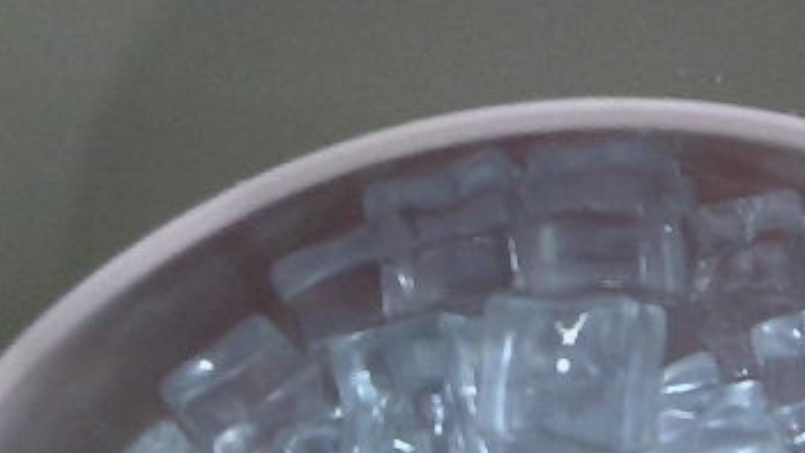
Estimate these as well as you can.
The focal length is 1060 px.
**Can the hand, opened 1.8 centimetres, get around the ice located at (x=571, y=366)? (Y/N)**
N.

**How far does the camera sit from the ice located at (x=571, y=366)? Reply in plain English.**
That's 16.5 centimetres.

